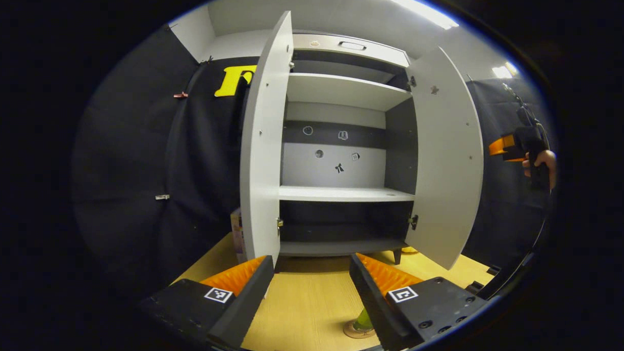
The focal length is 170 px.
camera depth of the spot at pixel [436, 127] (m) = 0.38
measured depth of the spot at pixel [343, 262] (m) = 0.58
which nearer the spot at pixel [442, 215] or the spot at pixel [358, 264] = spot at pixel [358, 264]
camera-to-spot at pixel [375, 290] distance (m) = 0.07
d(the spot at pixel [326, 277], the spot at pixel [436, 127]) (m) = 0.69
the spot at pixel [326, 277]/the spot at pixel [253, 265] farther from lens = spot at pixel [326, 277]
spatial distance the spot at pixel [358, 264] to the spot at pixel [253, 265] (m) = 0.09
